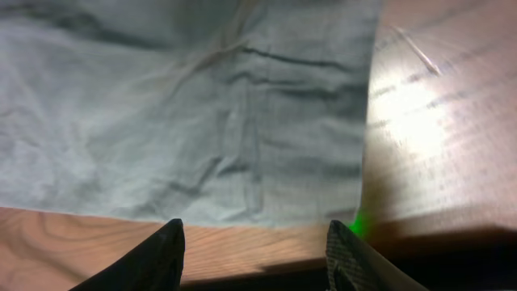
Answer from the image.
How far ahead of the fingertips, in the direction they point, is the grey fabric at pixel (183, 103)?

6.5 centimeters

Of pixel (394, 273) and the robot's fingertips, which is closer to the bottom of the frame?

pixel (394, 273)

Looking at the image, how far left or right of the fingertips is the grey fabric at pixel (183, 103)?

left 3.9 centimeters

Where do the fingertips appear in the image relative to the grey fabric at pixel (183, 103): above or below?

below

